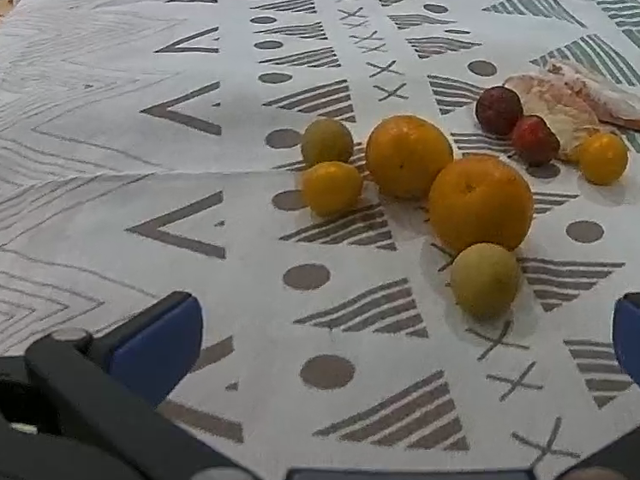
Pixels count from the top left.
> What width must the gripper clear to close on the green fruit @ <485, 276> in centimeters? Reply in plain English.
2.6 cm wide.
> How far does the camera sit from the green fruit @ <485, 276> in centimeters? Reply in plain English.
It's roughly 23.3 cm from the lens.
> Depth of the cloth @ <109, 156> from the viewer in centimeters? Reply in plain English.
Approximately 29.4 cm.
